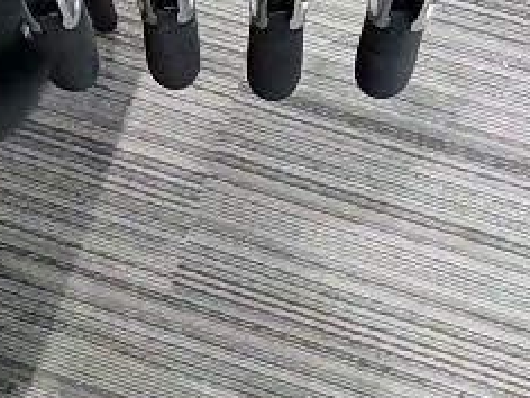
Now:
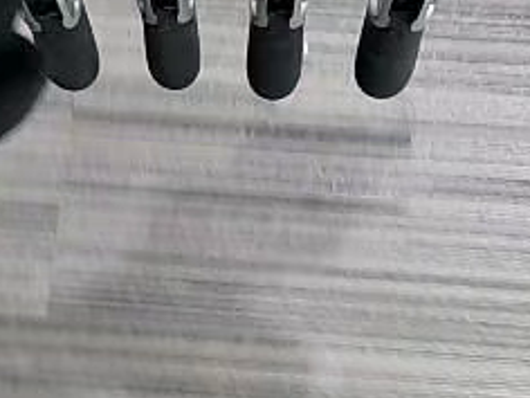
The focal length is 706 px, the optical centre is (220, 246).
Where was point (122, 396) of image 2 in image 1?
[229, 396]
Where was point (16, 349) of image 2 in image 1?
[128, 319]
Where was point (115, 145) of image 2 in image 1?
[275, 127]
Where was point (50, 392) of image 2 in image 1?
[153, 372]
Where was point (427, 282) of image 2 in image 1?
out of view
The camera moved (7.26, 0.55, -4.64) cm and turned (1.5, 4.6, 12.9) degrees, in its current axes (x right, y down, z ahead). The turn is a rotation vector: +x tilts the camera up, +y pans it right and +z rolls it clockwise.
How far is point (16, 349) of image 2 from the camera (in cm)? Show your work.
In image 1: (128, 319)
Lens distortion: small
Corrected for the turn = (128, 319) rotated by (-1.5, -4.6, -12.9) degrees = (91, 364)
Shift in x = 91 - 16 = 75 px
Pixels from centre = 91 - 220 = -129 px
Depth = (focal length * move right - pixels from centre * move ahead) / shift = (706 * 7.26 - (-129) * (-4.64)) / 75 = (5125.56 - 598.56) / 75 = 4527 / 75 = 60.4 cm
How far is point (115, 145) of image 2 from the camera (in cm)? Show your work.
In image 1: (275, 127)
Lens distortion: small
Corrected for the turn = (275, 127) rotated by (-1.5, -4.6, -12.9) degrees = (193, 143)
Shift in x = 193 - 115 = 78 px
Pixels from centre = 193 - 220 = -27 px
Depth = (focal length * move right - pixels from centre * move ahead) / shift = (706 * 7.26 - (-27) * (-4.64)) / 78 = (5125.56 - 125.28) / 78 = 5000.28 / 78 = 64.1 cm
